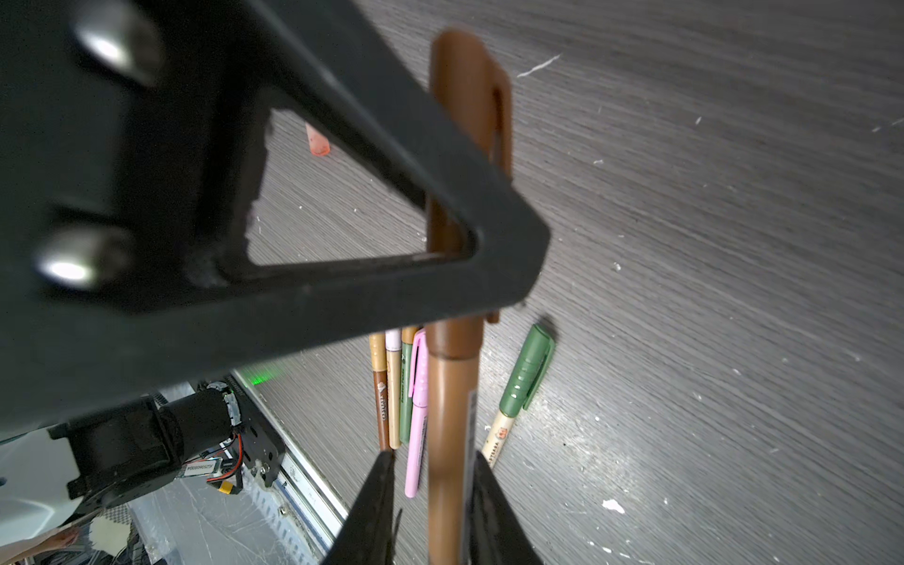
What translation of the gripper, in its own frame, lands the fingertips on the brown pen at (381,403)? In the end effector's own frame, reaching the brown pen at (381,403) takes a move of 4.8 cm left, 10.9 cm down and 12.9 cm forward.
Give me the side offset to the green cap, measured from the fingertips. About 5.8 cm right, I think.
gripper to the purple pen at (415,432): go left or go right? That's left.
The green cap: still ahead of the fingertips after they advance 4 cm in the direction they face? yep
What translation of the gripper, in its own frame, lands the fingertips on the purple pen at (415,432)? You'd move 1.9 cm left, 11.7 cm down and 10.9 cm forward.
